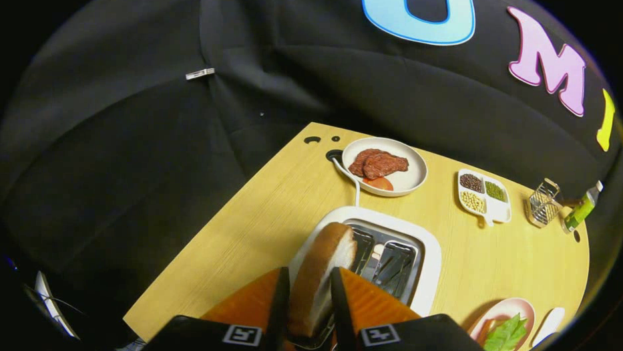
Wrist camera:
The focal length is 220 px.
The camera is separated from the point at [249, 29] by fifty-one centimetres.
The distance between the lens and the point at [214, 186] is seventy-eight centimetres.
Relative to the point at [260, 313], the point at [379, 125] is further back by fifty-six centimetres.
